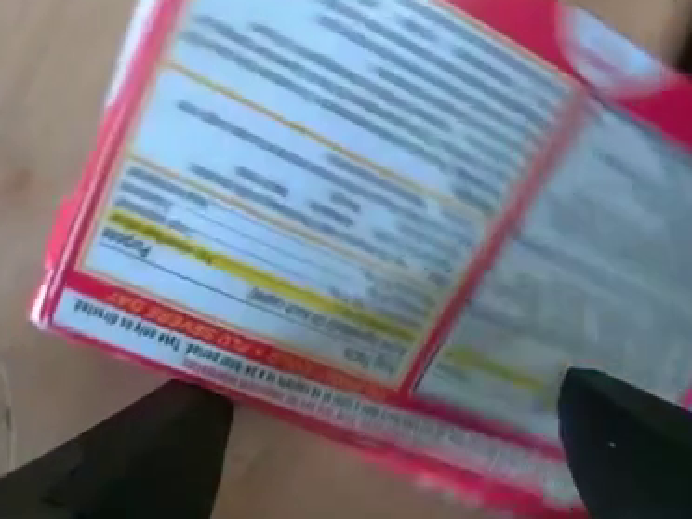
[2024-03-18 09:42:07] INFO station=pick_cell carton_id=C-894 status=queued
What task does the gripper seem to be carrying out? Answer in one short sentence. The gripper seems to be picking up or handling a printed box.
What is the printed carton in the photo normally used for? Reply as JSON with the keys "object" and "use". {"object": "medicine box", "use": "holding packaged medicine and showing its directions and drug information"}
How far are the gripper fingertips from the white-red box near (447, 222)? 34 mm
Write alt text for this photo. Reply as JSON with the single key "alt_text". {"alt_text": "A blurry close-up of a red and white medicine box with printed panels, between two dark gripper fingers above a wooden-looking surface."}
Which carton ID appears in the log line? C-894
